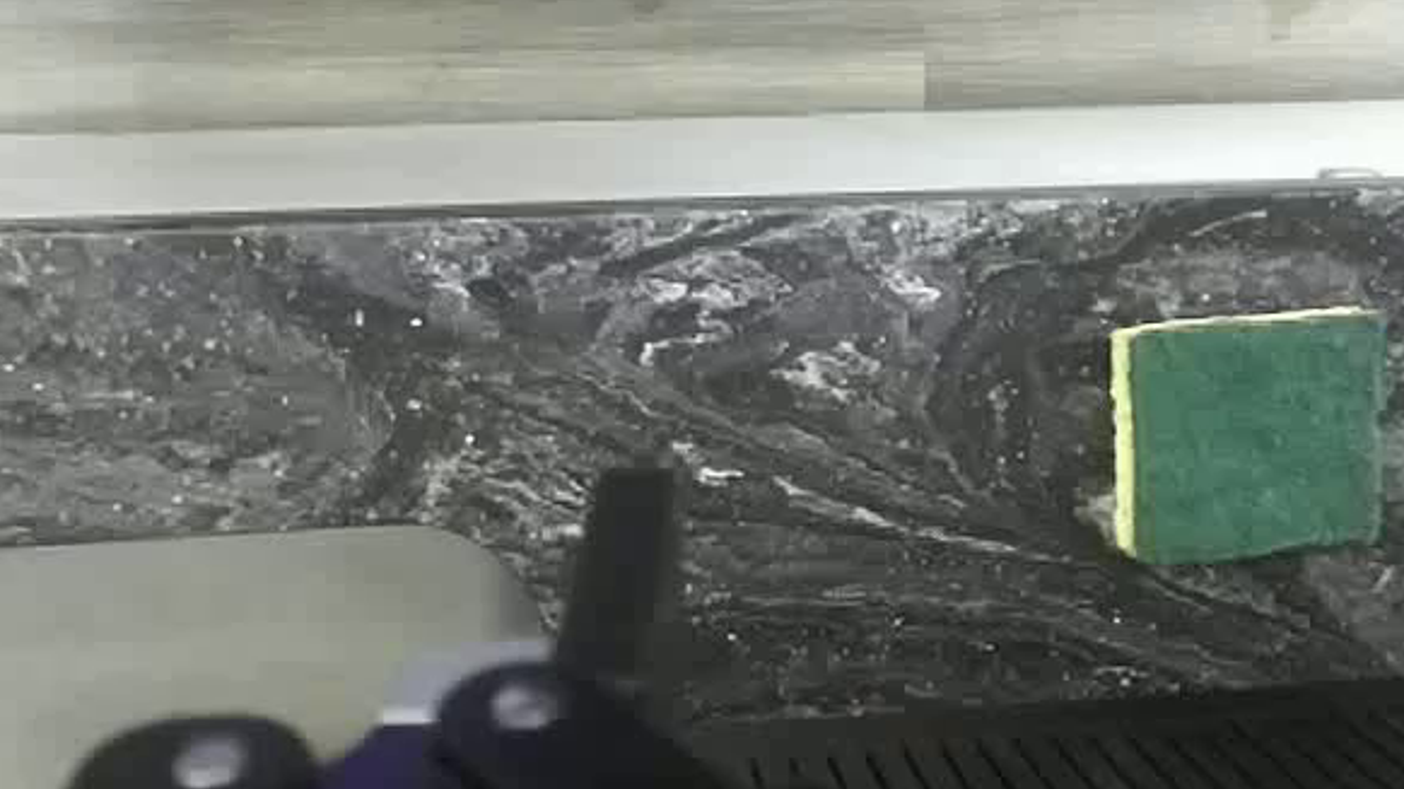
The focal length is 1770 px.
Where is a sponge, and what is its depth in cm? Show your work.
Location: (1253, 435)
Opposite edges: (1110, 436), (1383, 436)
Size in pixels = 1383 - 1110 = 273 px
Physical size: about 8.6 cm
Distance from the camera = focal length * physical size / size in pixels = 1770 * 8.6 / 273 = 55.8 cm
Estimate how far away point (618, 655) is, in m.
0.13
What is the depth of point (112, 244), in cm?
46.8
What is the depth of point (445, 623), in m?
0.65
